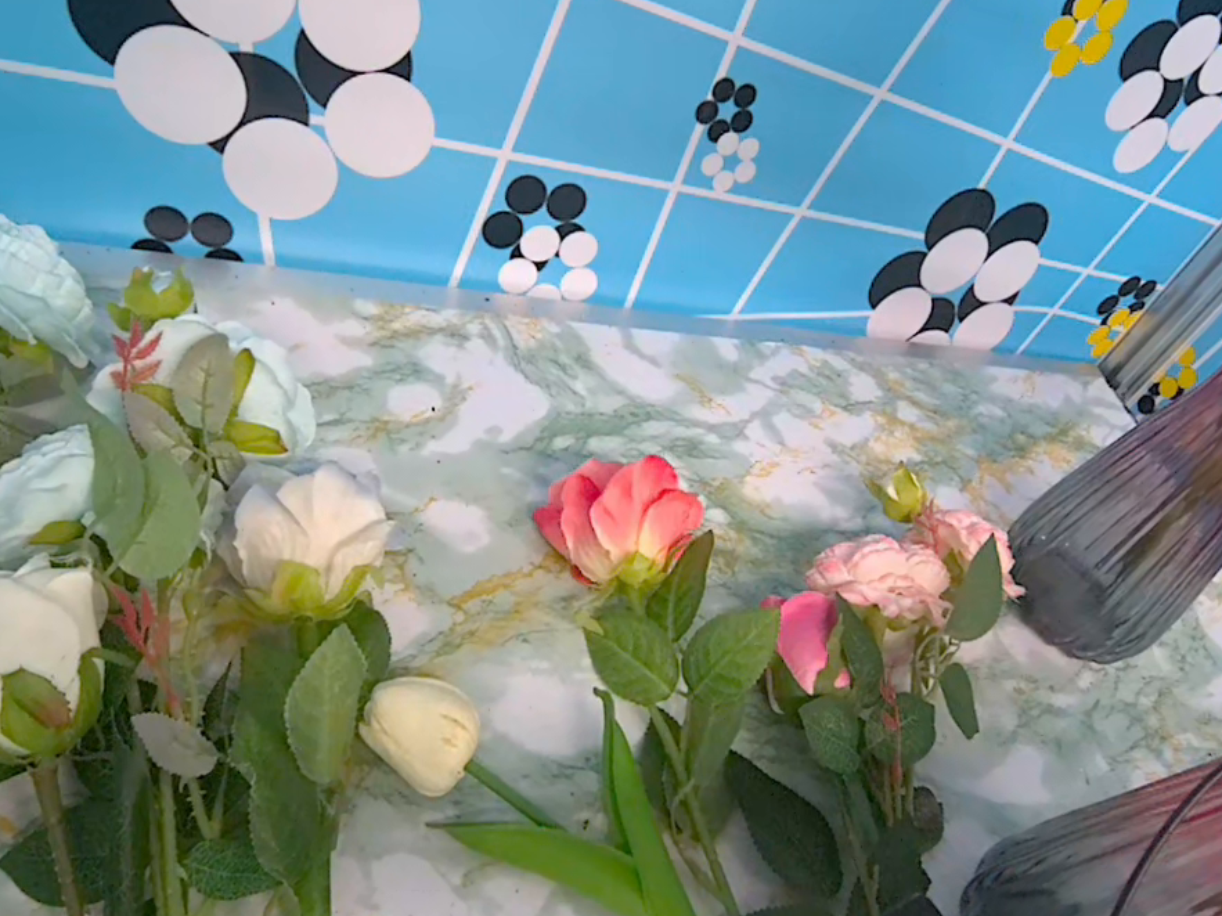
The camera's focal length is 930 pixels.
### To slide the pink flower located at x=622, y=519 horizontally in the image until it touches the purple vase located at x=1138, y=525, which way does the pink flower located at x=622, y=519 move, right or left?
right

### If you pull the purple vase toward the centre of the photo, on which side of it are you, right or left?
left

